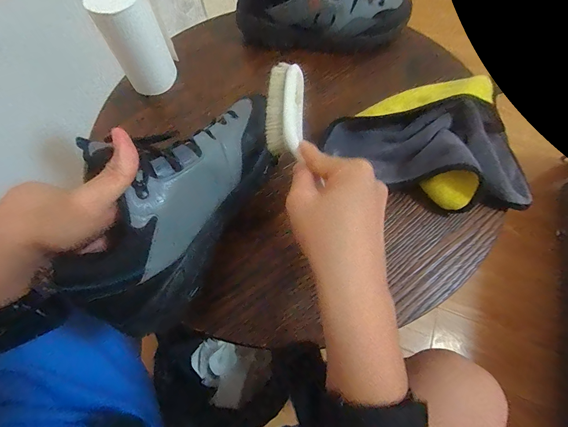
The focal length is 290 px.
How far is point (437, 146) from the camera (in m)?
0.353
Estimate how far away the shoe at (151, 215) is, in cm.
26.5
